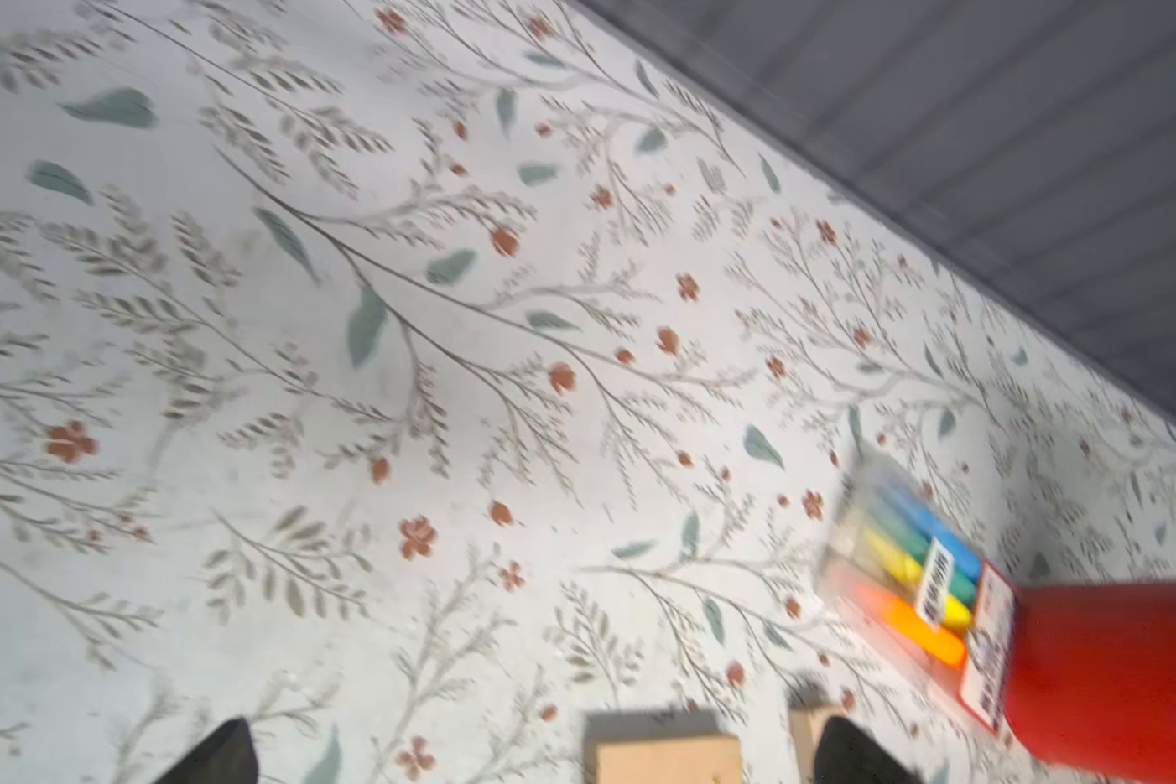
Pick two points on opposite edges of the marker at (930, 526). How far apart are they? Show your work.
Physical size ≈ 8.1 cm
Endpoints: (888, 485), (979, 574)
Size in the image = √((979 - 888)² + (574 - 485)²) = 127 px
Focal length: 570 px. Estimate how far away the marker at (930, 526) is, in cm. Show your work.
Distance from the camera = focal length · physical size / size in the image = 570 · 8.1 / 127 = 36.4 cm
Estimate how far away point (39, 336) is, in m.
0.207
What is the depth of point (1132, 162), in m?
0.397
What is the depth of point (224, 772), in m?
0.086
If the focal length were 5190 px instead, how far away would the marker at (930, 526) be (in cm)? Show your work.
Distance from the camera = focal length · physical size / size in the image = 5190 · 8.1 / 127 = 331.0 cm
